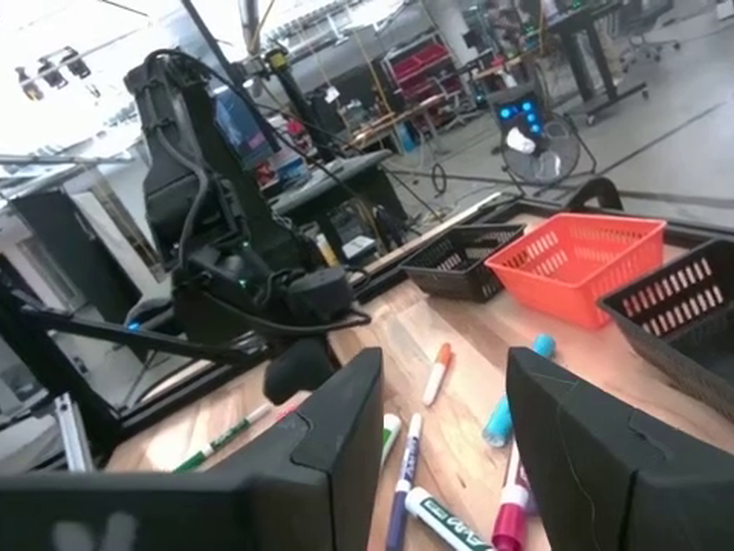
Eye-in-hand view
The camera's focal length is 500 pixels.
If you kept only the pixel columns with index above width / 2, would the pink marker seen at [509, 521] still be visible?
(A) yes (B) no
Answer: (A)
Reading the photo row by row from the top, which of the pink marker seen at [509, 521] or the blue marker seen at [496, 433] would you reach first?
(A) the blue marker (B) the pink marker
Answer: (A)
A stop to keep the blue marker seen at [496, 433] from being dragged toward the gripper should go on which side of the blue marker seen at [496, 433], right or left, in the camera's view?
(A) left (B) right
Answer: (A)
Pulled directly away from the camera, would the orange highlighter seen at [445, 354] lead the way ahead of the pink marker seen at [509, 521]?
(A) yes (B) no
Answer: (A)
